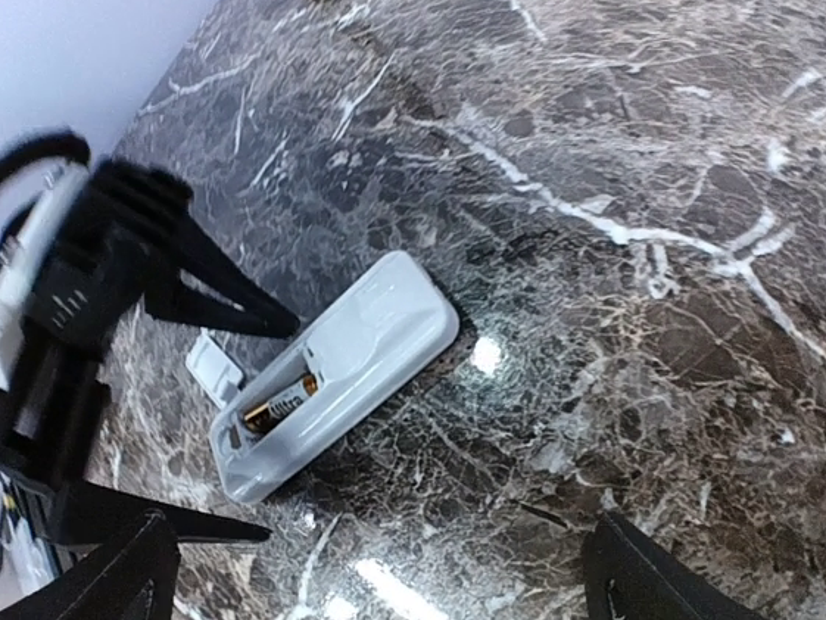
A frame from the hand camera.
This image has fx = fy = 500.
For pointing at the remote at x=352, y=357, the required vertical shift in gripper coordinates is down.
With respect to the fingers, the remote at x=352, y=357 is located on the left.
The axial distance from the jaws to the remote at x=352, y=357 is 10 cm.
